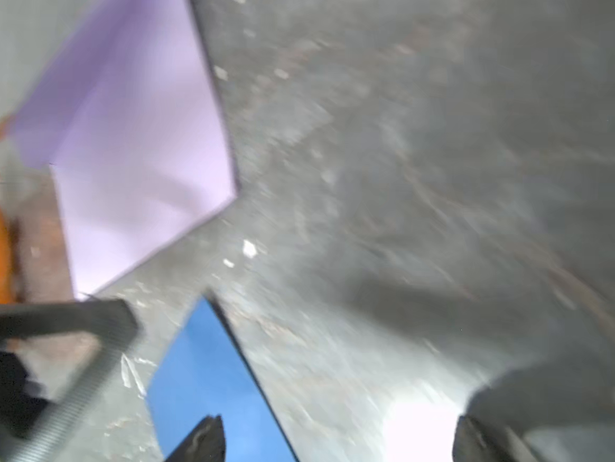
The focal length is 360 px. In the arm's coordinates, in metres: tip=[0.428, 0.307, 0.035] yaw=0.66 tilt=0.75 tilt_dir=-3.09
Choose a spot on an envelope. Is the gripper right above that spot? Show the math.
Envelope: at (205, 380)
Where the gripper would land: (384, 400)
Gap right in the image: about -0.103 m
Gap up in the image: about -0.023 m (measured in the arm's xy plane; from this camera angle, the point appears above the landing spot)
Image right, in the arm's axes = (cos(yaw), sin(yaw)) = (cos(0.66), sin(0.66)) = (0.790, 0.613)
Image up, in the arm's axes = (-sin(yaw), cos(yaw)) = (-0.613, 0.790)
Move = gap right * image right + gap up * image up = -0.103 * (0.790, 0.613) + (-0.023) * (-0.613, 0.790) = (-0.067, -0.081) m
Target = tip + move = (0.428, 0.307) + (-0.067, -0.081) = (0.361, 0.226) m
Distance to move = sqrt((-0.067)^2 + (-0.081)^2) = 0.105 m
Lined up (within 0.02 m)? 0.105 >= 0.02, so no
